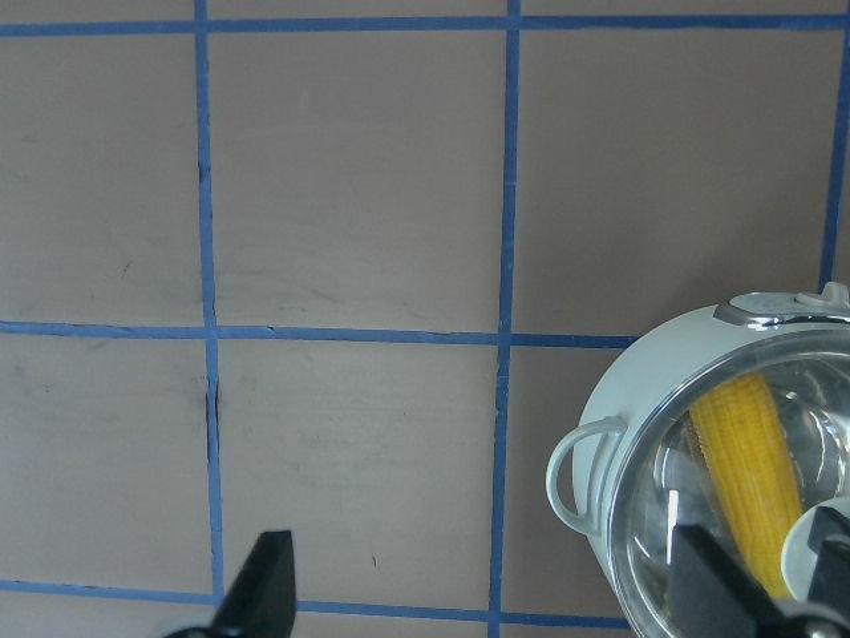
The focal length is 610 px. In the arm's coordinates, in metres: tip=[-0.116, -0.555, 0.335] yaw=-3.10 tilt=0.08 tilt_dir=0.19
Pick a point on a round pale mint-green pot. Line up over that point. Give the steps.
Round pale mint-green pot: pixel (635, 388)
Going straight down, the gripper lands at: (478, 344)
Offset right in the picture: about 0.099 m
Offset up in the picture: about -0.013 m
Picture right, in the arm's axes = (cos(yaw), sin(yaw)) = (cos(-3.10), sin(-3.10)) = (-0.999, -0.042)
Picture up, in the arm's axes = (-sin(yaw), cos(yaw)) = (0.042, -0.999)
Move = offset right * picture right + offset up * picture up = 0.099 * (-0.999, -0.042) + (-0.013) * (0.042, -0.999) = (-0.099, 0.009) m
Target = tip + move = (-0.116, -0.555) + (-0.099, 0.009) = (-0.215, -0.546) m
Length of the move = sqrt((-0.099)^2 + 0.009^2) = 0.099 m
Lined up already (within 0.02 m)? 0.099 >= 0.02, so no
